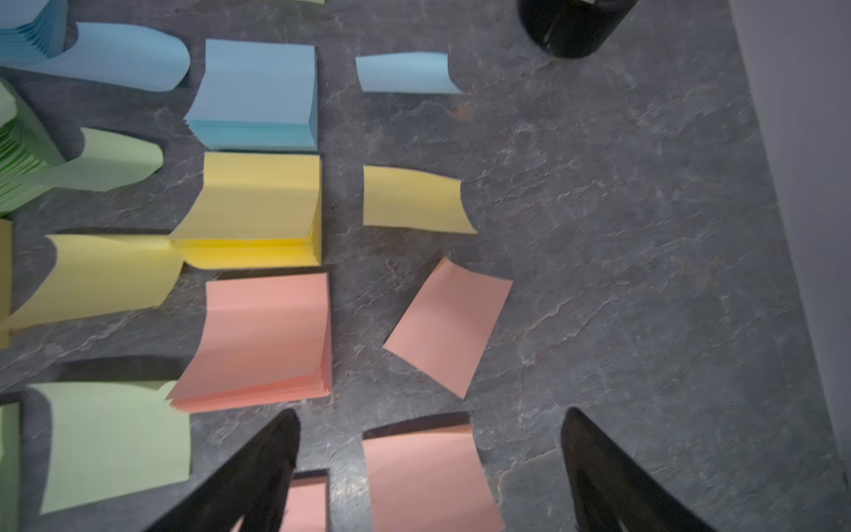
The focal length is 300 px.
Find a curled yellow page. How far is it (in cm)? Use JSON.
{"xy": [409, 198], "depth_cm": 23.0}
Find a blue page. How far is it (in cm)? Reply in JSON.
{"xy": [415, 72], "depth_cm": 25.0}
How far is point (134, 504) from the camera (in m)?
0.183
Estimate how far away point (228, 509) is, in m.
0.064
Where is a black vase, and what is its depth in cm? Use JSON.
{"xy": [568, 26], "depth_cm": 24.8}
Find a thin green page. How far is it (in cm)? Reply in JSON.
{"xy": [119, 447], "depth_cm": 18.6}
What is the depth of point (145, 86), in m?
0.223
